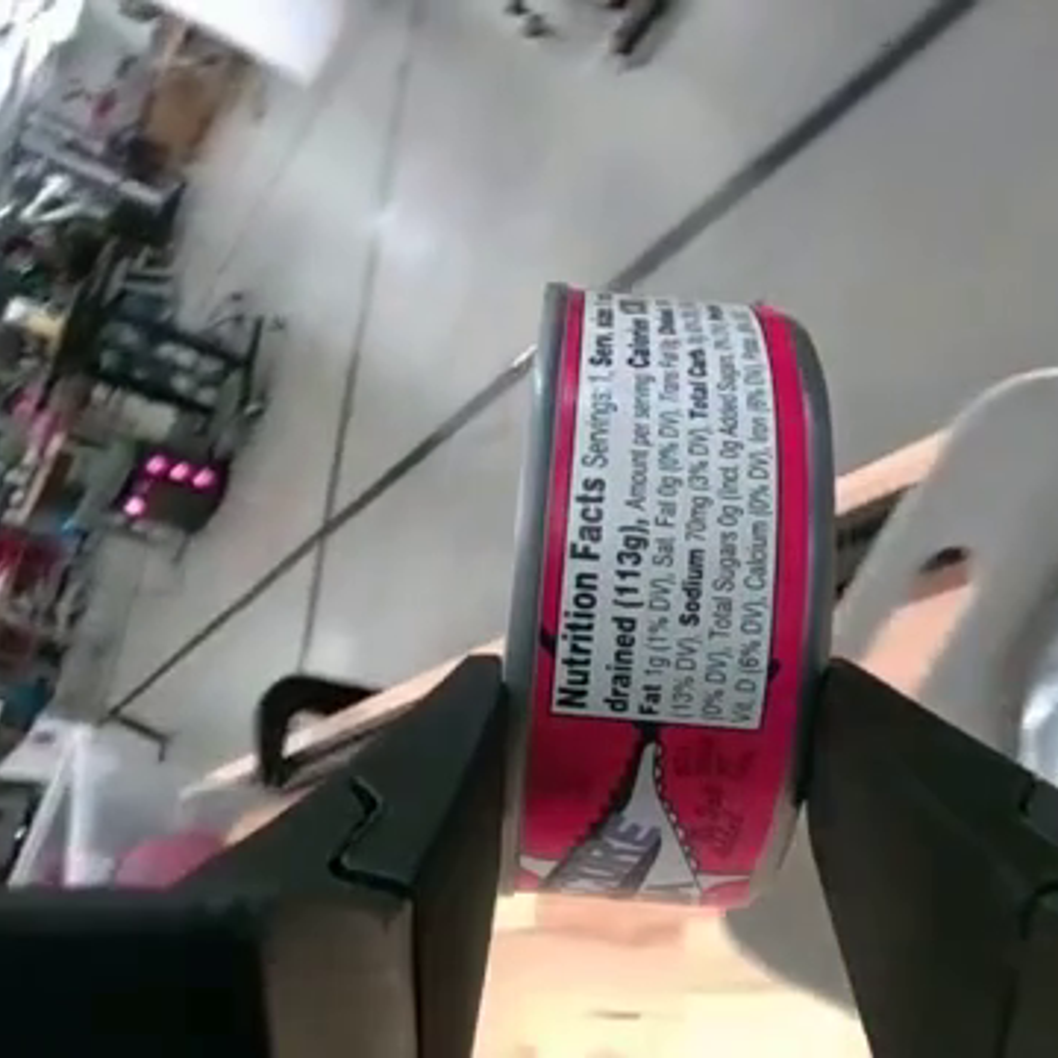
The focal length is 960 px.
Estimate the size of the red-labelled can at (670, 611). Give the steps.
Real size ≈ 6.8 cm
Endpoints: (643, 892), (701, 304)
Size in the image = √((701 - 643)² + (892 - 304)²) = 591 px
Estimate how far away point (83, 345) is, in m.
4.82
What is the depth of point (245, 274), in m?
5.42
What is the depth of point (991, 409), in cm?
18.8
